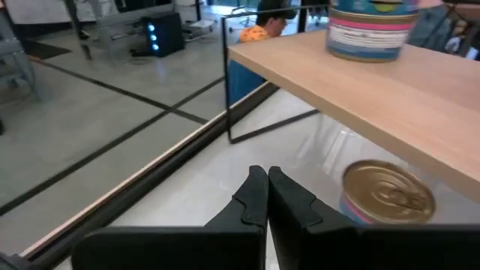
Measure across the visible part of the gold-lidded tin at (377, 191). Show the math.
Actual size ~ 8.2 cm
Edge pixels: (343, 191), (430, 191)
Size in the image = 430 - 343 = 87 px
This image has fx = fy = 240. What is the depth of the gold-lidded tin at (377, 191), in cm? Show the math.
Depth = focal length * actual size / size in the image = 240 * 8.2 / 87 = 22.6 cm
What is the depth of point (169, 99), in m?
2.100
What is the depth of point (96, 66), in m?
2.758
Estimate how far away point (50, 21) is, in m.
3.140
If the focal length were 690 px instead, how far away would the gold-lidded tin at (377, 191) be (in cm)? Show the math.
Depth = focal length * actual size / size in the image = 690 * 8.2 / 87 = 65.0 cm
